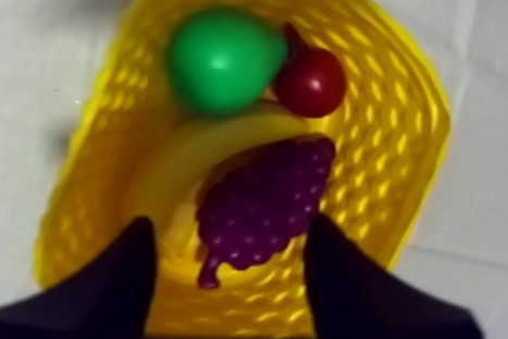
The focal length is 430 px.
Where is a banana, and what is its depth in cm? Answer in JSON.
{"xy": [164, 164], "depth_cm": 25.5}
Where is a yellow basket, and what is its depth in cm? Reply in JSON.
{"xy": [412, 136], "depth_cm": 23.6}
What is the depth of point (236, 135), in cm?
25.6
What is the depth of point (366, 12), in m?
0.19
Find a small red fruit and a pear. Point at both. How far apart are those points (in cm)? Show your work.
Small red fruit: at (310, 83), depth: about 25.4 cm
Pear: at (219, 58), depth: about 22.2 cm
Offset in the image plane: about 5.4 cm
Depth offset = 25.4 - 22.2 = 3.2 cm
Total distance = sqrt(offset in the image plane^2 + depth offset^2) = sqrt(5.4^2 + 3.2^2) = 6.3 cm
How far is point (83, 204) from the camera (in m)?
0.21
